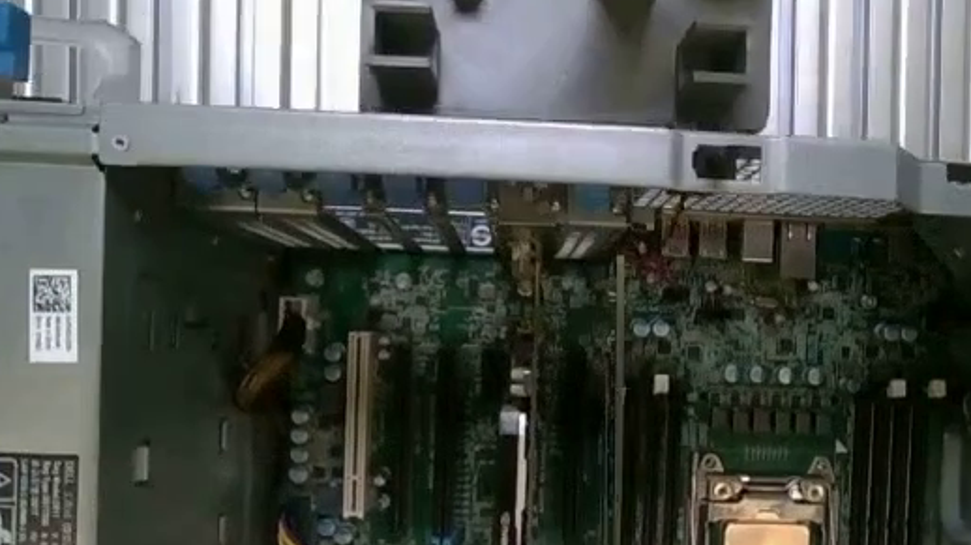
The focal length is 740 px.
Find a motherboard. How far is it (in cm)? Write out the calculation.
Location: (458, 456)
Opposite edges: (284, 456), (851, 431)
Size in pixels = √((851 - 284)² + (456 - 431)²) = 568 px
Physical size ≈ 27.5 cm
Depth = focal length × physical size / size in pixels = 740 × 27.5 / 568 = 35.8 cm
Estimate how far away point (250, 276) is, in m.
0.314
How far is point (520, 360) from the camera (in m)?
0.296
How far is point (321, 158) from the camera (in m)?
0.201
